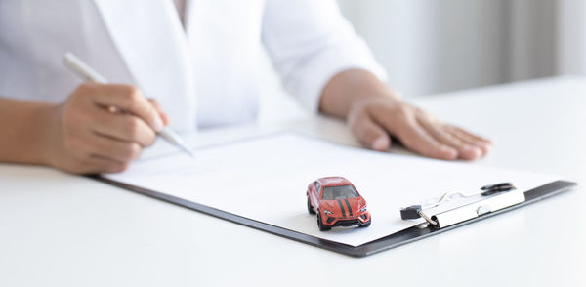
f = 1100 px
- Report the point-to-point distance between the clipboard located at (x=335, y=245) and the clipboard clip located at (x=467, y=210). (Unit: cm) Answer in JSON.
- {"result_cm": 10.1}
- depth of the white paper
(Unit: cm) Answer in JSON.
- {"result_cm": 92.4}
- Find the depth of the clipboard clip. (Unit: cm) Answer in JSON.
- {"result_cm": 75.7}
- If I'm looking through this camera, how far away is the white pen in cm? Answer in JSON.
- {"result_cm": 98.6}
